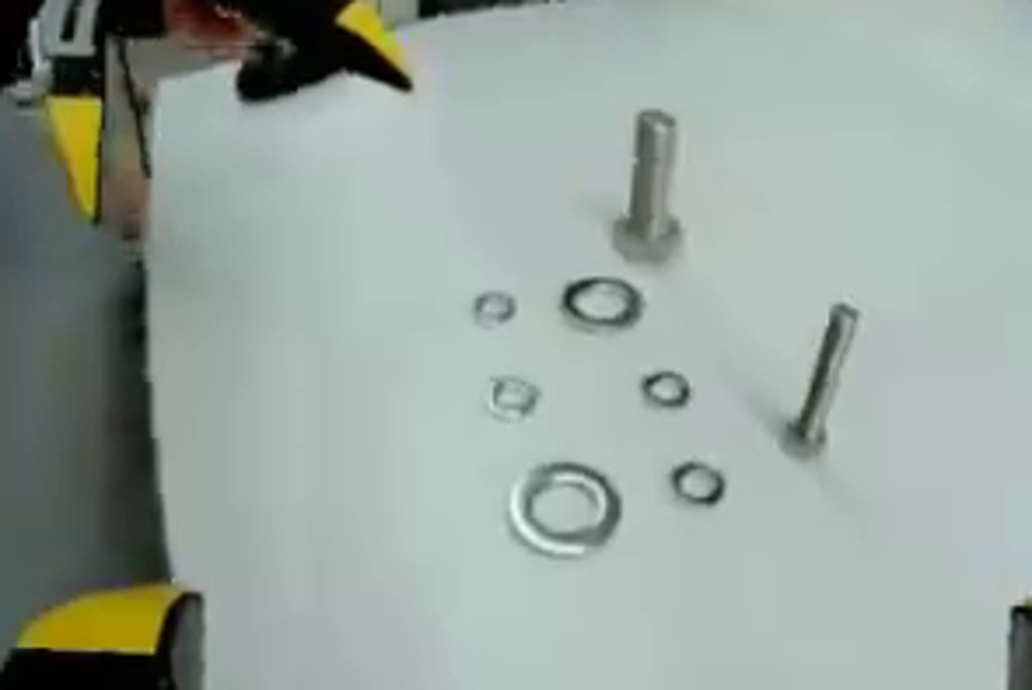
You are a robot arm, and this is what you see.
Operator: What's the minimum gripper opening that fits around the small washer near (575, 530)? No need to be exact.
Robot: 32 mm
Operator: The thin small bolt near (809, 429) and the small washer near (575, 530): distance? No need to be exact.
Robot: 82 mm
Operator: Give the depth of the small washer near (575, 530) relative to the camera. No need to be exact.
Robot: 205 mm
